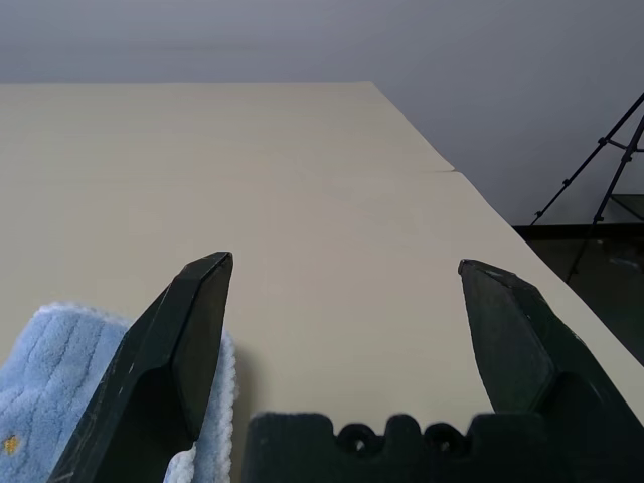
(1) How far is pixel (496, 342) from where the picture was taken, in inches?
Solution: It's 3.9 in away.
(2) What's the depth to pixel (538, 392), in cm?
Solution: It's about 8.0 cm away.
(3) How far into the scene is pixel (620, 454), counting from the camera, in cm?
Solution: The depth is 6.4 cm.
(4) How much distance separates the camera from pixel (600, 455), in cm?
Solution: About 6.7 cm from the camera.
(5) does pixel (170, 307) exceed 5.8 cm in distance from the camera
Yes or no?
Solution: Yes.
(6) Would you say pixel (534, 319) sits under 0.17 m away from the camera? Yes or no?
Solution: Yes.
